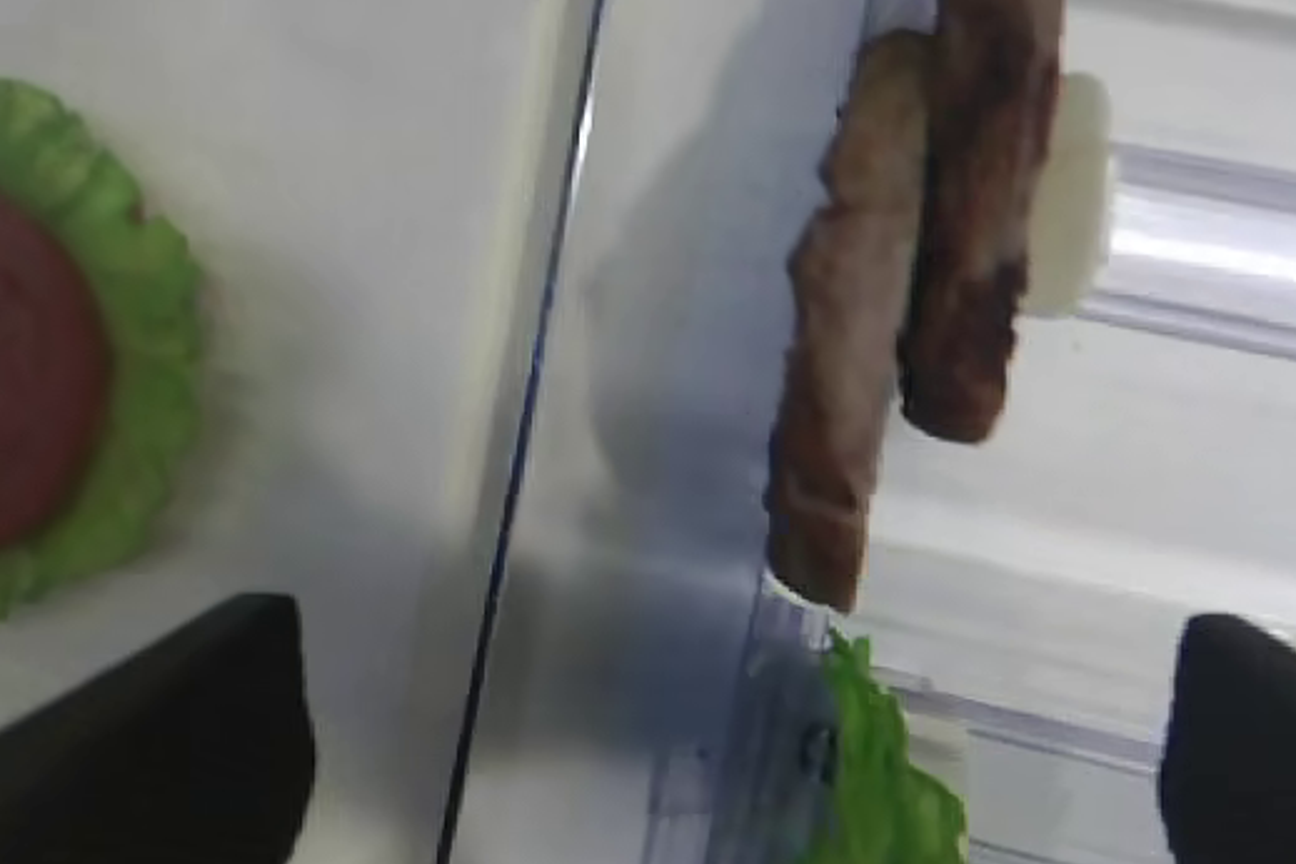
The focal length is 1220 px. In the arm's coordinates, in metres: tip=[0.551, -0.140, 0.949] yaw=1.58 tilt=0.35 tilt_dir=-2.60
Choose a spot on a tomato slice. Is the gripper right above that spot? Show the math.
Tomato slice: pixel (13, 353)
Going straight down, the gripper lands at: (817, 564)
Gap right in the image ~ -0.165 m
Gap up in the image ~ 0.028 m
Image right, in the arm's axes = (cos(yaw), sin(yaw)) = (cos(1.58), sin(1.58)) = (-0.009, 1.000)
Image up, in the arm's axes = (-sin(yaw), cos(yaw)) = (-1.000, -0.009)
Move = gap right * image right + gap up * image up = -0.165 * (-0.009, 1.000) + 0.028 * (-1.000, -0.009) = (-0.027, -0.165) m
Target = tip + move = (0.551, -0.140) + (-0.027, -0.165) = (0.524, -0.305) m
Length of the move = sqrt((-0.027)**2 + (-0.165)**2) = 0.167 m
Lined up (within 0.02 m)? 0.167 >= 0.02, so no
